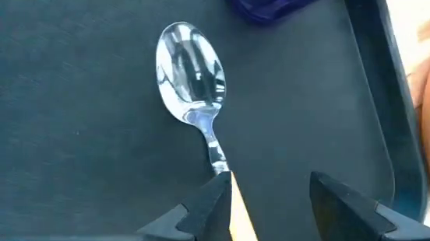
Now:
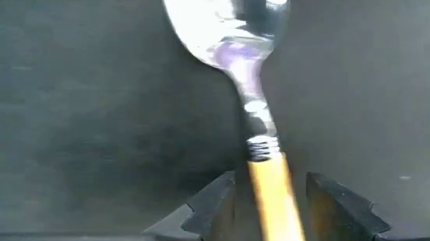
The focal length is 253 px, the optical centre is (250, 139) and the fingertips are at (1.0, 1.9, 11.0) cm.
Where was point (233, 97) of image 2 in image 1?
[201, 141]
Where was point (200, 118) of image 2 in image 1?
[179, 155]
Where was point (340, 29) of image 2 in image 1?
[262, 98]
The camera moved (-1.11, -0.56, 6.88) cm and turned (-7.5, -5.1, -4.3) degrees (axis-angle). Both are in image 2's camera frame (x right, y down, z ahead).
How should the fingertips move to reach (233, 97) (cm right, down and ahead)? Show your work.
Match in image 1: (201, 141)
Lens distortion: small
With the camera's turn undone = (201, 141) rotated by (7.5, 5.1, 4.3) degrees = (225, 105)
Parallax in x = 225 − 233 = -8 px, too small to triangulate
Estimated depth ≈ 10.3 cm
Right of the camera = (x − centre x) × depth / focal length = (233 − 250) × 10.3 / 253 = -0.7 cm
Down from the camera = (y − centre y) × depth / focal length = (97 − 139) × 10.3 / 253 = -1.7 cm
From the fingertips = (right, down, depth) − fingertips = (-0.7, -1.7, 10.3) − (1.0, 1.9, 11.0) = (-1.7, -3.6, -0.7) cm
Between the fingers? no
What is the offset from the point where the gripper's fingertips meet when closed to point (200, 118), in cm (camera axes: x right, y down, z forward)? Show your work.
Match in image 1: (179, 155)
Lens distortion: small
With the camera's turn undone = (179, 155) rotated by (7.5, 5.1, 4.3) degrees = (203, 117)
Parallax in x = 203 − 200 = 3 px, too small to triangulate
Estimated depth ≈ 10.1 cm
Right of the camera = (x − centre x) × depth / focal length = (200 − 250) × 10.1 / 253 = -2.0 cm
Down from the camera = (y − centre y) × depth / focal length = (118 − 139) × 10.1 / 253 = -0.8 cm
From the fingertips = (right, down, depth) − fingertips = (-2.0, -0.8, 10.1) − (1.0, 1.9, 11.0) = (-3.0, -2.7, -0.9) cm
Between the fingers? no
